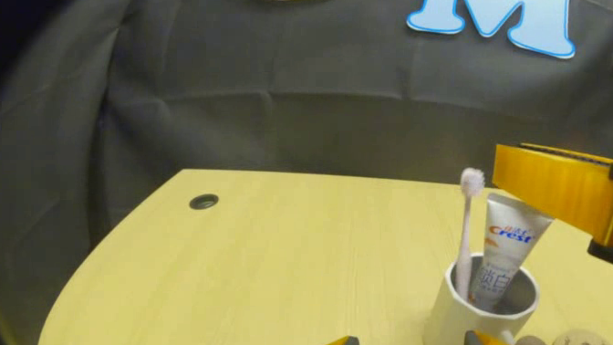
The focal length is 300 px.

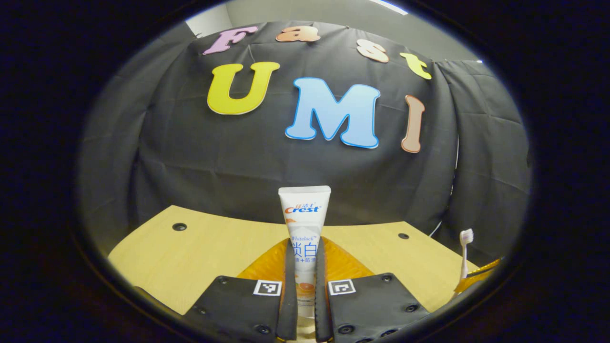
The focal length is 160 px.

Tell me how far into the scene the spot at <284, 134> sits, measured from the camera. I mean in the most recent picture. 534 millimeters
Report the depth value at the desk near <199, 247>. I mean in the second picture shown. 339 millimeters
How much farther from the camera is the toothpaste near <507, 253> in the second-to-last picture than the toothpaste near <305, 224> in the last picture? 65 millimeters
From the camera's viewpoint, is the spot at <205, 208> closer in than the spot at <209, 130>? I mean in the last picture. no
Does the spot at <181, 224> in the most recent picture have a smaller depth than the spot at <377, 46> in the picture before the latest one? yes
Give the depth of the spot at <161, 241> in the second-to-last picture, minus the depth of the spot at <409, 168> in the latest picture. -146 millimeters
